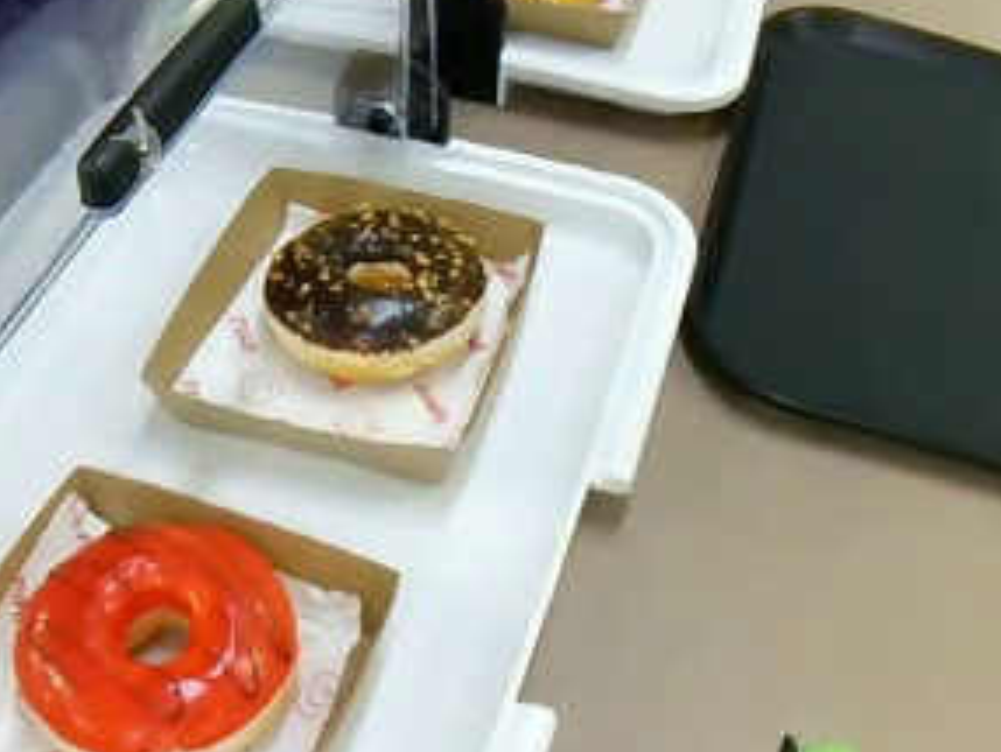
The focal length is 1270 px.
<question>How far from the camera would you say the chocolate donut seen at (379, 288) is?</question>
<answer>53.7 cm</answer>
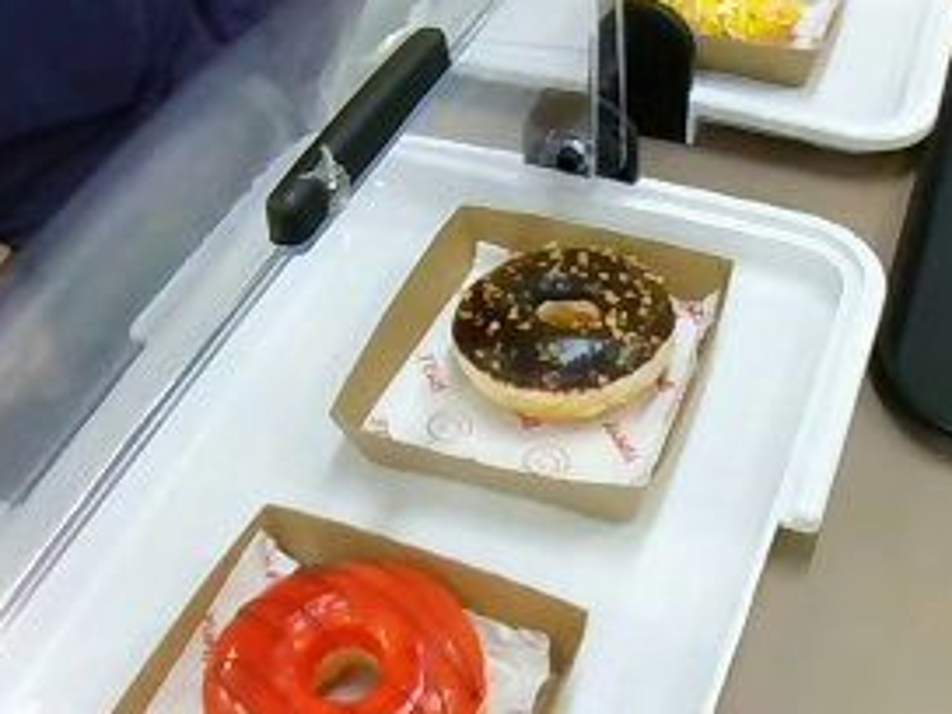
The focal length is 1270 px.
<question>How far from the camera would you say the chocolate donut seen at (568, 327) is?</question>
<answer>53.7 cm</answer>
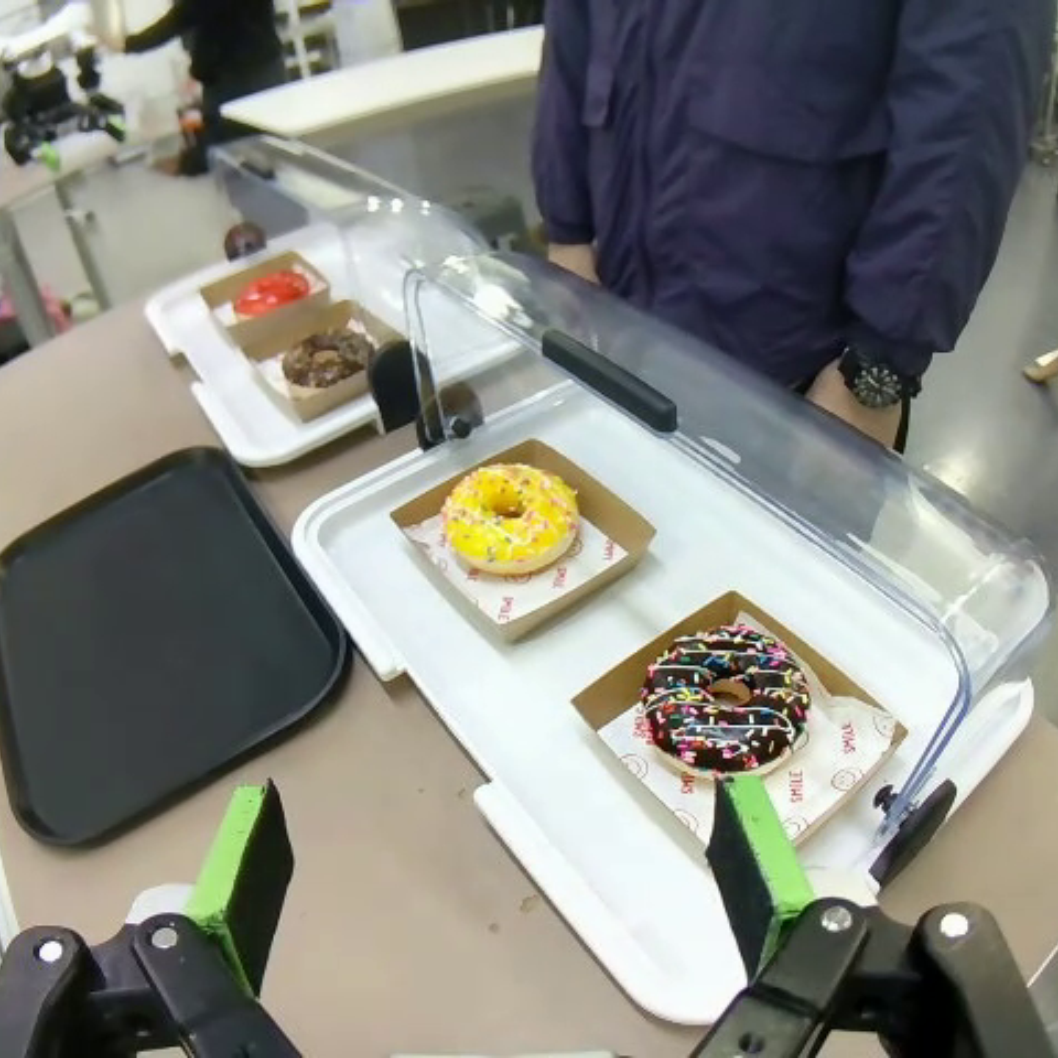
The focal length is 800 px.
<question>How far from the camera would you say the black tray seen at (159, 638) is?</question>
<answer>51.9 cm</answer>
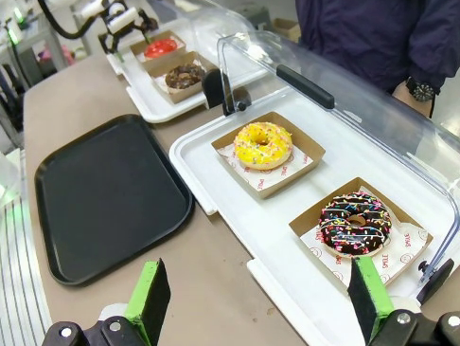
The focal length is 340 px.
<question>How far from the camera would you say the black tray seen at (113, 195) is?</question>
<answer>52.2 cm</answer>
